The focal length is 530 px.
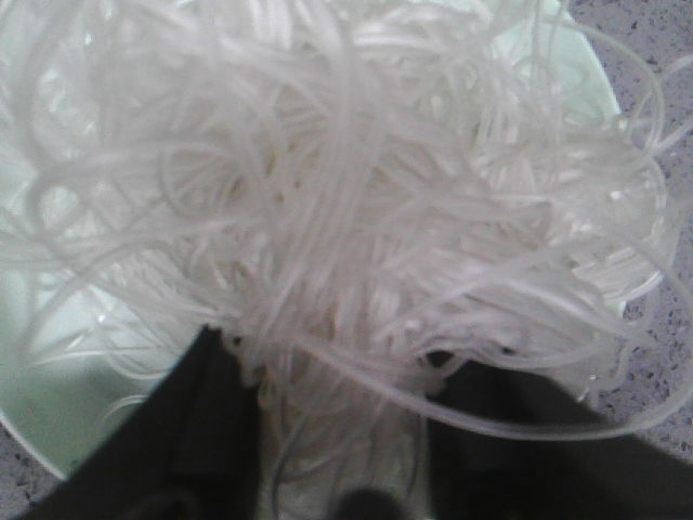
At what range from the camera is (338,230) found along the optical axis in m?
0.10

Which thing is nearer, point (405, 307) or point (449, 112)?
point (405, 307)

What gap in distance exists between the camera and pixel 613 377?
0.16 metres

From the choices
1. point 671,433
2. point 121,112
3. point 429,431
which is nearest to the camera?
point 429,431

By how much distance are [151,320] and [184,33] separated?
0.07m

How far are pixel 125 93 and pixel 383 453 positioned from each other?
0.09m

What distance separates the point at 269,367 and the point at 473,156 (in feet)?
0.21

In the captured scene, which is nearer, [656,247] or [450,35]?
[450,35]

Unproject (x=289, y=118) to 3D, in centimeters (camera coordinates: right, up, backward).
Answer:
(-1.2, 2.4, -10.9)

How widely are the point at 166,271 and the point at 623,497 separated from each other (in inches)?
3.60

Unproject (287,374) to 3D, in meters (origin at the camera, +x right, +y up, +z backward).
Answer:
(-0.011, -0.025, -0.096)

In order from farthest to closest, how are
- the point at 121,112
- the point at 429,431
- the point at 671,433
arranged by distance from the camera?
the point at 671,433 → the point at 121,112 → the point at 429,431

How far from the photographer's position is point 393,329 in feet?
0.32

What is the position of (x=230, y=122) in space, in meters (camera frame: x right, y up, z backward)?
(-0.024, 0.023, -0.110)

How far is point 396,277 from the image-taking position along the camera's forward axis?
3.89 inches

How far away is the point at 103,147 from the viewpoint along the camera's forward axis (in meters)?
0.12

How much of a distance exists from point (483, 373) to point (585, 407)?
16mm

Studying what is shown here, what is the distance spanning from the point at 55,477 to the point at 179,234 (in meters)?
0.08

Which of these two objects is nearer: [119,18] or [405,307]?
[405,307]

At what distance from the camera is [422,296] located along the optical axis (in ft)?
0.32

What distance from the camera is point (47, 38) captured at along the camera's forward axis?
132 mm

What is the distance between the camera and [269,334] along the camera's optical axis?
3.84 inches

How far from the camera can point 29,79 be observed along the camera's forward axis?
0.13 metres
